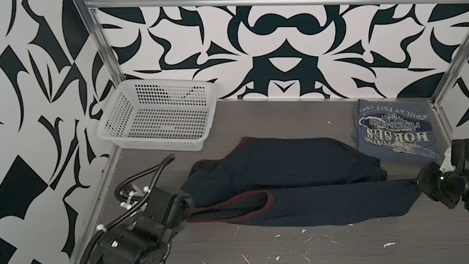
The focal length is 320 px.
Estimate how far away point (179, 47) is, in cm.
111.5
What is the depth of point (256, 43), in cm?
109.6
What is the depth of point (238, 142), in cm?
109.0
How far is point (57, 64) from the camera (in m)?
0.861
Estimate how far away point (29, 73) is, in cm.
76.4
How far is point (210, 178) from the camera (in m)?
0.955
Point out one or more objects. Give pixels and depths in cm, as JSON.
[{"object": "white plastic laundry basket", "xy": [149, 113], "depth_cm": 118.8}]
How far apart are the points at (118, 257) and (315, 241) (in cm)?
55.7
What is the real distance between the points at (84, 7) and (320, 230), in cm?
94.6
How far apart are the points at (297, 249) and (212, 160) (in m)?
0.383
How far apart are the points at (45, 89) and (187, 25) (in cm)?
45.4
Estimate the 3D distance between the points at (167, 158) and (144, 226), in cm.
11.9
